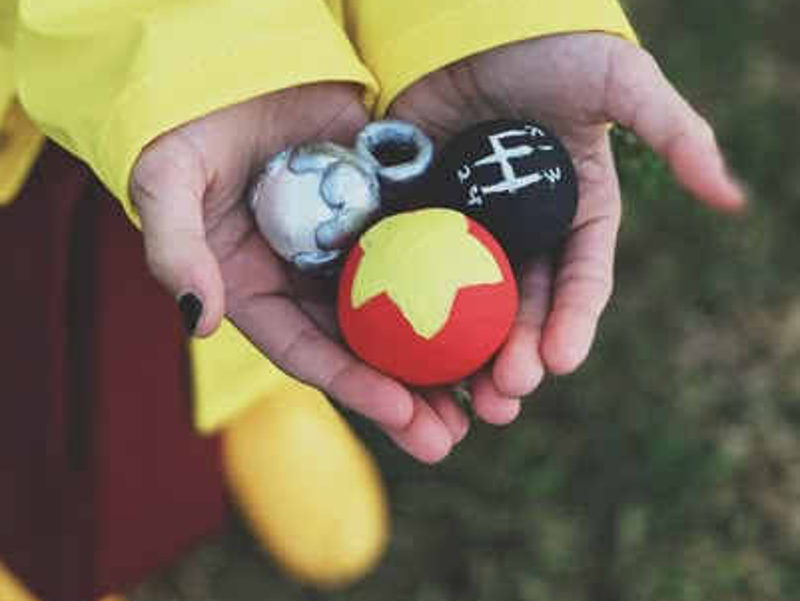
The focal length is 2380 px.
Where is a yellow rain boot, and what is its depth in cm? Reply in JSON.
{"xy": [306, 488], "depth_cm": 134.8}
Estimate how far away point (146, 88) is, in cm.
88.3
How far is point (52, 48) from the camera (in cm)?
91.4
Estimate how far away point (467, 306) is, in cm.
90.3
